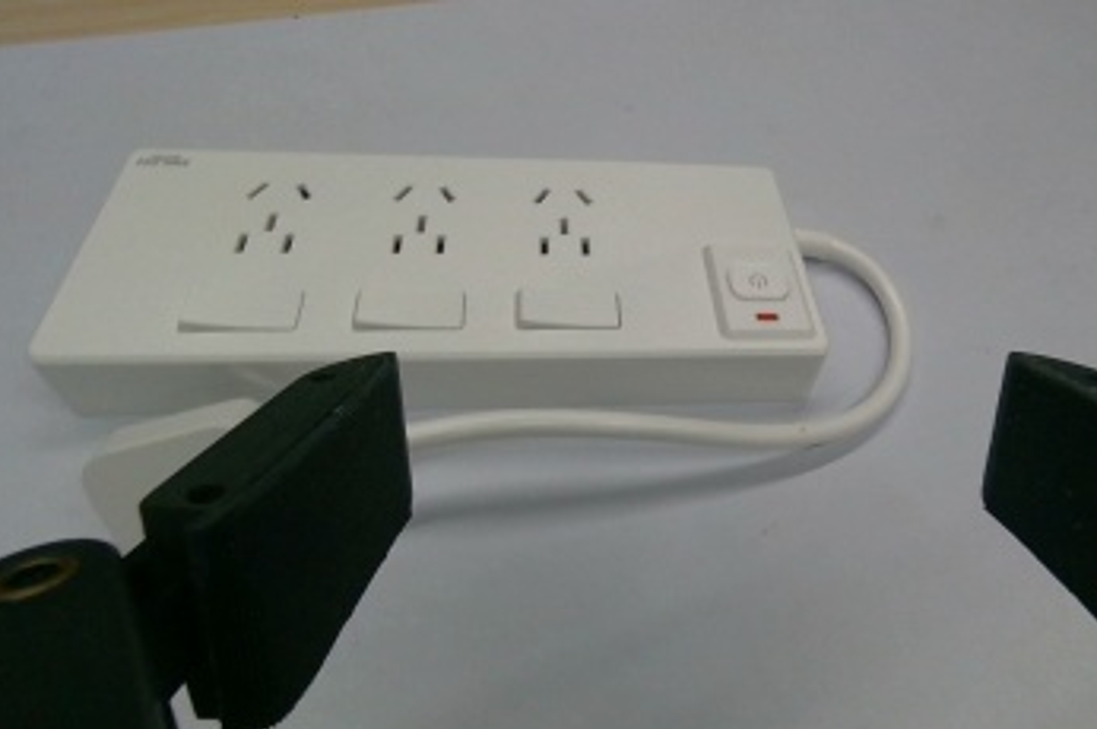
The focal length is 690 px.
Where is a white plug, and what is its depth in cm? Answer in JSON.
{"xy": [137, 461], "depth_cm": 14.6}
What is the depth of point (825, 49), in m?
0.355
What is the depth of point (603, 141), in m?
0.288
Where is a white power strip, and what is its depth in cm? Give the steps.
Location: (423, 270)
Opposite edges: (64, 282), (806, 282)
Apparent size = 806 - 64 = 742 px
Real size ≈ 21.0 cm
Distance from the camera = focal length · real size / apparent size = 690 · 21.0 / 742 = 19.5 cm
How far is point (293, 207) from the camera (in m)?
0.211
